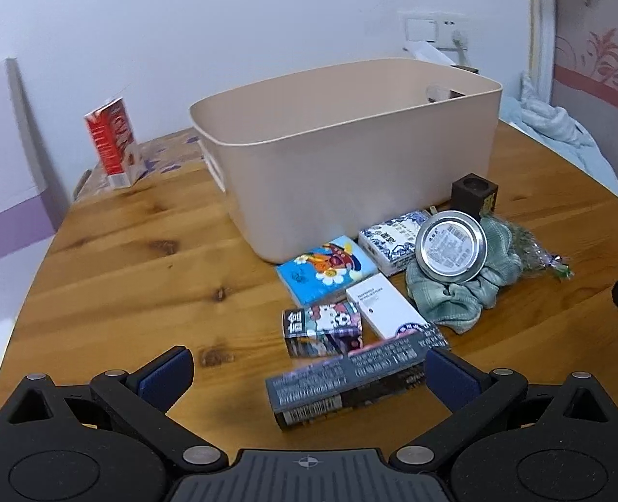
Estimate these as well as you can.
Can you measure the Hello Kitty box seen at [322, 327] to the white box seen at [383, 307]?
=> 4.7 cm
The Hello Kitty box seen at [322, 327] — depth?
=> 23.1 cm
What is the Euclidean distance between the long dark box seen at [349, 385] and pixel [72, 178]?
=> 76.4 cm
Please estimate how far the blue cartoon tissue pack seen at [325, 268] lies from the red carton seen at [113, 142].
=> 39.2 cm
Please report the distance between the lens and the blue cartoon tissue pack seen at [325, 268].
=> 27.6 cm
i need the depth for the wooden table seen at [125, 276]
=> 33.8 cm
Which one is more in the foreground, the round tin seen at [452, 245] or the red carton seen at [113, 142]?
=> The round tin
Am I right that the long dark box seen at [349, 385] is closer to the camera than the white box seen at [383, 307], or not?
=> Yes
